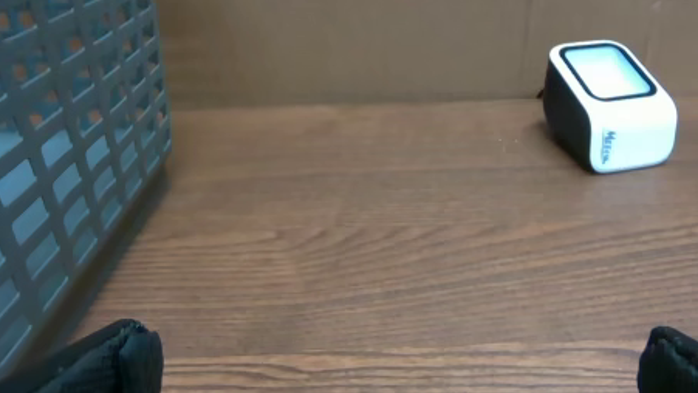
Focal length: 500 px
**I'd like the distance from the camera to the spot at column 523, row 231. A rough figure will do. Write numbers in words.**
thirty-nine centimetres

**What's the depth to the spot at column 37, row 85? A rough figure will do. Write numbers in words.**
twenty-seven centimetres

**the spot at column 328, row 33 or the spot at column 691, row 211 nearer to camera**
the spot at column 691, row 211

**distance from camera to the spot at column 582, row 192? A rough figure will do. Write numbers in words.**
forty-three centimetres

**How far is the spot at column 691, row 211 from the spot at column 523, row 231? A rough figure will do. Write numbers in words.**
fifteen centimetres

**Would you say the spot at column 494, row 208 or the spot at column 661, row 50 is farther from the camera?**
the spot at column 661, row 50

